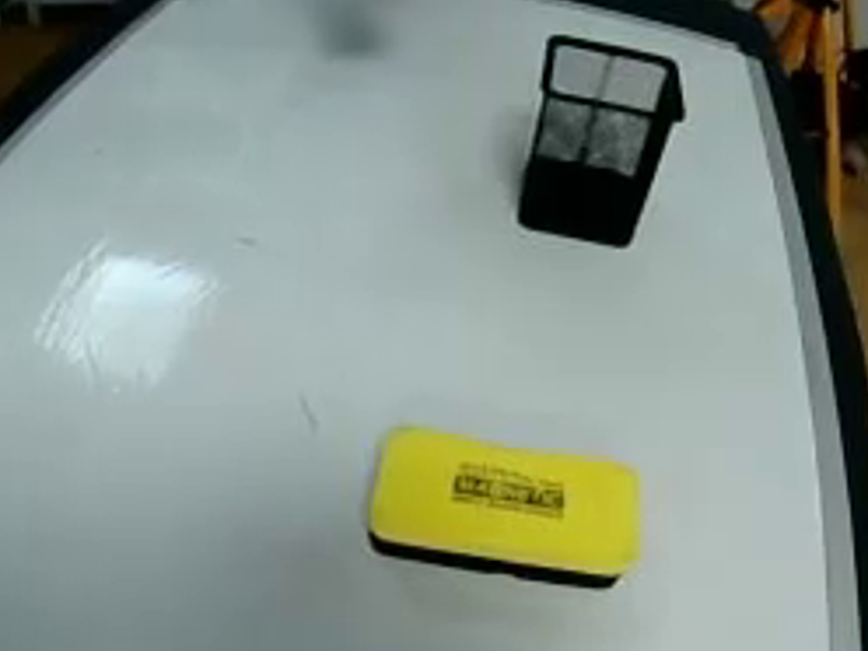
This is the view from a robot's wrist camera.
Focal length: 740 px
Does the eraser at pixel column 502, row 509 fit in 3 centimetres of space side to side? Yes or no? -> No.
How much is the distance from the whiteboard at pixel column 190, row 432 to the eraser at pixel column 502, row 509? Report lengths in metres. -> They're about 0.152 metres apart.
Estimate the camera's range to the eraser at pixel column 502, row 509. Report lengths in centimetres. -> Roughly 29.6 centimetres.
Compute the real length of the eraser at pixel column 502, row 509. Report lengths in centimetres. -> Probably 11.1 centimetres.
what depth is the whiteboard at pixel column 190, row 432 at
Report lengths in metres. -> 0.322 metres, roughly.
